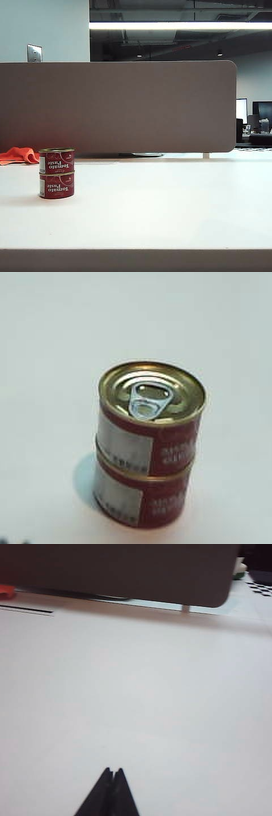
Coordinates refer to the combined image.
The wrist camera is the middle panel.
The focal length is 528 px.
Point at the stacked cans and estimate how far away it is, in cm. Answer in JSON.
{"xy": [149, 445], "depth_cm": 25.2}
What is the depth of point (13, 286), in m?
0.551
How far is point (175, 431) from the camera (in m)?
0.248
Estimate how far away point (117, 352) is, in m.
0.443
